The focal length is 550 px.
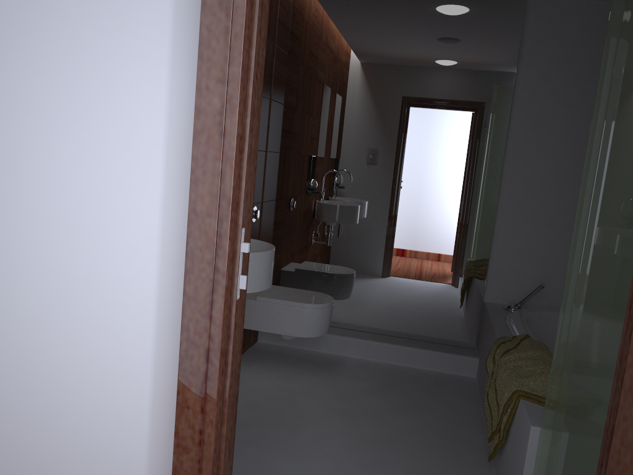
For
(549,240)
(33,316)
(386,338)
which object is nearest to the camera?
(33,316)

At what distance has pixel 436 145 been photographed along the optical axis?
3.47 m

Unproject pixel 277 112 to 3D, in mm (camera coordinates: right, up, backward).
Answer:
(-248, 799, -3515)

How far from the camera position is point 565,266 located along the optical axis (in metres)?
3.42

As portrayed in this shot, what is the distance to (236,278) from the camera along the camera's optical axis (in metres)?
1.02

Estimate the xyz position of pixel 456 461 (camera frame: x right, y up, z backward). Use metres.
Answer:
(0.62, -0.99, -2.43)

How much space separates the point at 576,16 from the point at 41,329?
3326mm

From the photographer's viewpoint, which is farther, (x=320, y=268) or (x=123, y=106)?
(x=320, y=268)

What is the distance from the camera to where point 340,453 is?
240 centimetres

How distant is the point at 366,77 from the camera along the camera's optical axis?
11.5 feet

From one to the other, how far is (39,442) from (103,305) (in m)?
0.36

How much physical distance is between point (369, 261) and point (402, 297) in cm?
32

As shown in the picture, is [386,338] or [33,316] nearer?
[33,316]

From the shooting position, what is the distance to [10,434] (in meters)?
1.20

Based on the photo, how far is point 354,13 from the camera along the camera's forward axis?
348 cm

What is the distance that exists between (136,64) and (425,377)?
2800mm

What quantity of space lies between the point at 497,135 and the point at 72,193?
9.36 ft

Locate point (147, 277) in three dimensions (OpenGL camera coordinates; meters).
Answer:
(-0.33, -0.08, -1.08)

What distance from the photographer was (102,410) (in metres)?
1.14

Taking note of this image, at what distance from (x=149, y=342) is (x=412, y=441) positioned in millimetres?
1817

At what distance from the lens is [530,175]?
340cm

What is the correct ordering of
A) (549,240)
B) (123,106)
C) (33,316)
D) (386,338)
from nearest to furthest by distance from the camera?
1. (123,106)
2. (33,316)
3. (549,240)
4. (386,338)

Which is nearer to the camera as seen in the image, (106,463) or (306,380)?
(106,463)
